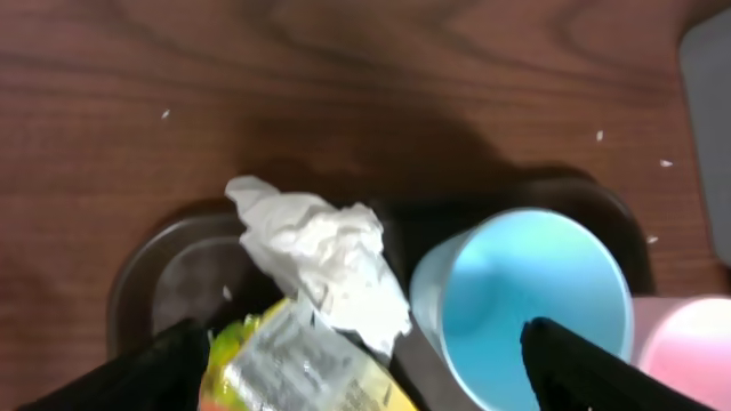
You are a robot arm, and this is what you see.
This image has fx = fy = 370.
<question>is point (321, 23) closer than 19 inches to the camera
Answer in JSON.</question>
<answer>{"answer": true}</answer>
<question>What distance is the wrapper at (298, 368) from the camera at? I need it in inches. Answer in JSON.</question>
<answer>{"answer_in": 6.6}</answer>
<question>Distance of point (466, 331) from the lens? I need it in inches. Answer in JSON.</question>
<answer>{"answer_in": 8.0}</answer>
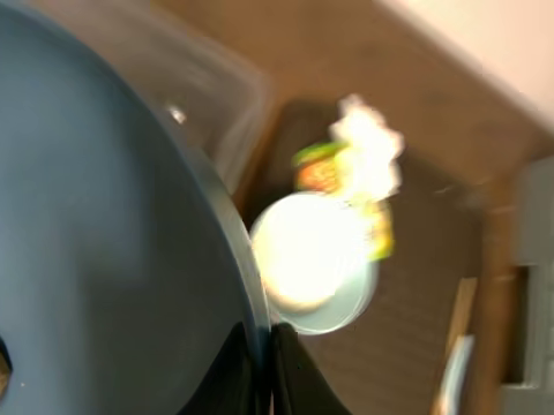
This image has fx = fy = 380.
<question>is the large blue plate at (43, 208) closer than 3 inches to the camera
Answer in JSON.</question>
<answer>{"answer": false}</answer>
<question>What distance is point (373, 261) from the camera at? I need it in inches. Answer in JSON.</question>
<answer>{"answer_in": 15.9}</answer>
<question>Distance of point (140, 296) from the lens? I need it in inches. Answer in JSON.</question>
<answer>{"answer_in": 4.9}</answer>
